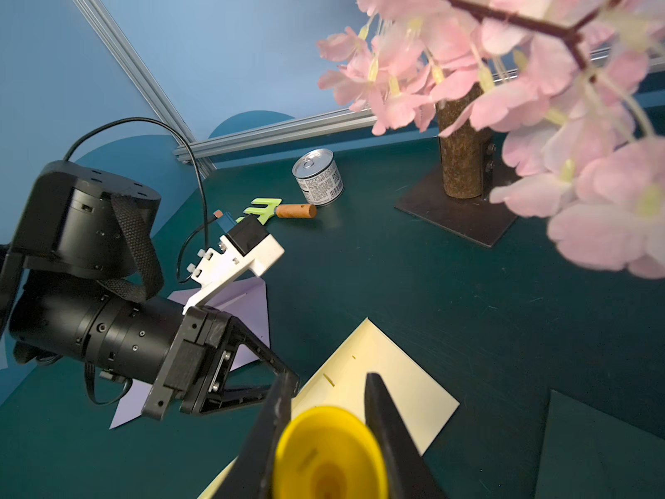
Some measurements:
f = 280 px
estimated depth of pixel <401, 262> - 36.8 cm
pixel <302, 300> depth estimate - 38.2 cm
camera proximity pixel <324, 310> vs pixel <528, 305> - Pixel <528, 305>
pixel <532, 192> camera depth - 11.9 cm
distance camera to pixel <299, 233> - 47.7 cm
